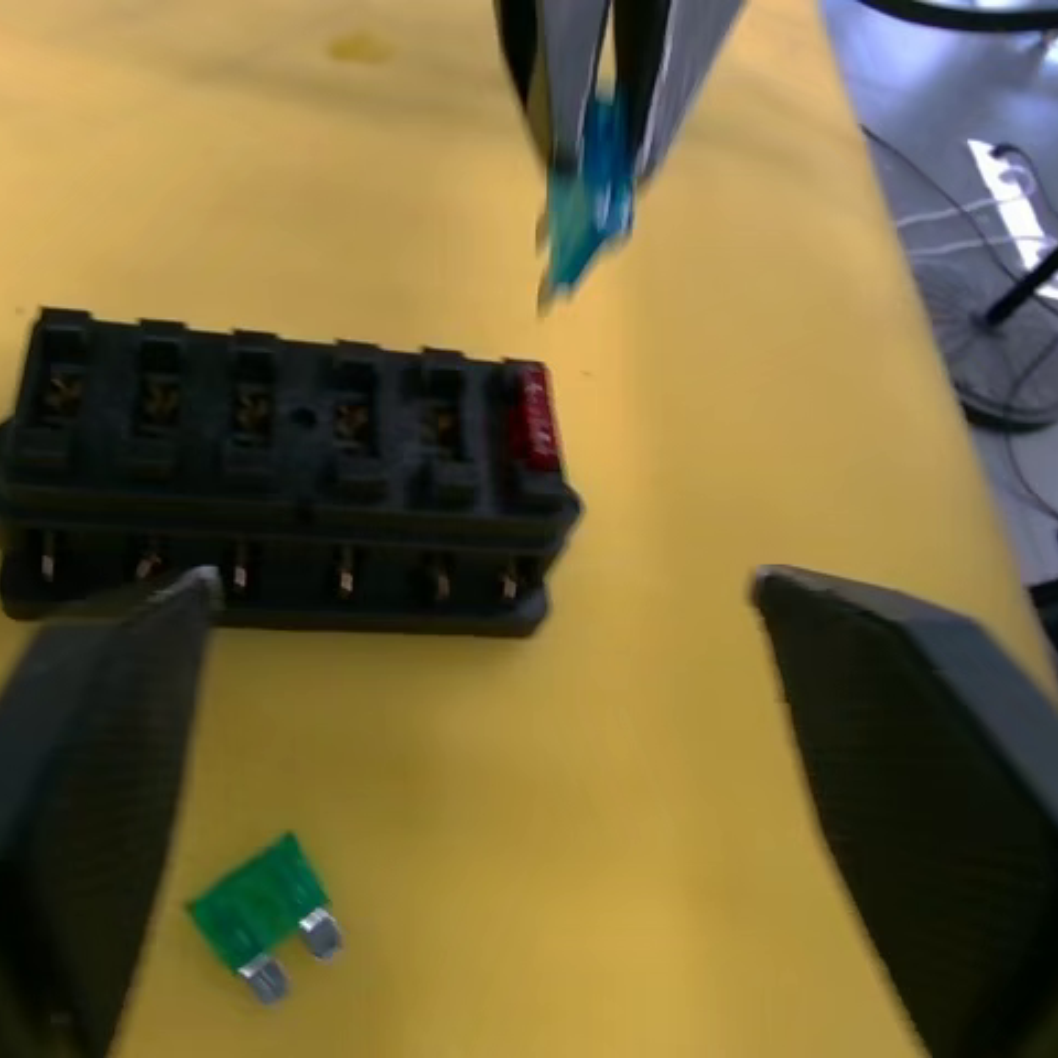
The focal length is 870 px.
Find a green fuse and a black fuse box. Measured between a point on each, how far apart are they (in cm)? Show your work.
Green fuse: pixel (261, 915), depth ≈ 12.3 cm
Black fuse box: pixel (283, 472), depth ≈ 13.9 cm
Difference across the image ≈ 6.4 cm
Depth difference = 13.9 - 12.3 = 1.6 cm
Total distance = sqrt(difference across the image^2 + depth difference^2) = sqrt(6.4^2 + 1.6^2) = 6.6 cm
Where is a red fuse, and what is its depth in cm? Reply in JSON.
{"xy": [532, 417], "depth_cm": 15.1}
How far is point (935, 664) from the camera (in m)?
0.07
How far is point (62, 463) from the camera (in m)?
0.13
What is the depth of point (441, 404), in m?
0.15
